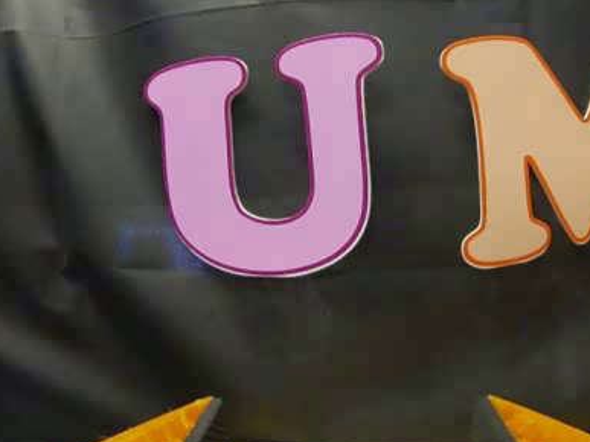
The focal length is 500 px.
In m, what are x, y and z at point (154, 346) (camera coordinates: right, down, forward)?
(-0.195, 0.196, 0.633)

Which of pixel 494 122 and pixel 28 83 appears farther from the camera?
pixel 28 83

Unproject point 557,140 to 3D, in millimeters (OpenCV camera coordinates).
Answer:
(308, -105, 510)

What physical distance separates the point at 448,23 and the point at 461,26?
1.6cm

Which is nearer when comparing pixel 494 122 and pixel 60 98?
pixel 494 122

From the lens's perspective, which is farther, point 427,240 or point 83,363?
point 83,363

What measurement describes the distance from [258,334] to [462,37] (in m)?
0.490

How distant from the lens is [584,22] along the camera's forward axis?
0.498m

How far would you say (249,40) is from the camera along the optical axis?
574 millimetres

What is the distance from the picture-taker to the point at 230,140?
1.906ft

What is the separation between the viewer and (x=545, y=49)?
20.04 inches

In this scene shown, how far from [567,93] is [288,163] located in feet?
1.167

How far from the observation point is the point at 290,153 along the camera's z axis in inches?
22.41

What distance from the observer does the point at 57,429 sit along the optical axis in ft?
2.152

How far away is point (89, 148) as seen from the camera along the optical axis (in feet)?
2.022

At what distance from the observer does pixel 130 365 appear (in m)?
0.644

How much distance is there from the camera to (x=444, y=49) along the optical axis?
529 mm

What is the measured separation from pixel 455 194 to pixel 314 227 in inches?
6.63

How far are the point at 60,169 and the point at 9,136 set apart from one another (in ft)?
0.380

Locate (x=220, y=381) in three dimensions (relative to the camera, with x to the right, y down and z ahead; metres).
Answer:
(-0.105, 0.247, 0.625)

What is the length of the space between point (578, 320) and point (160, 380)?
563 mm
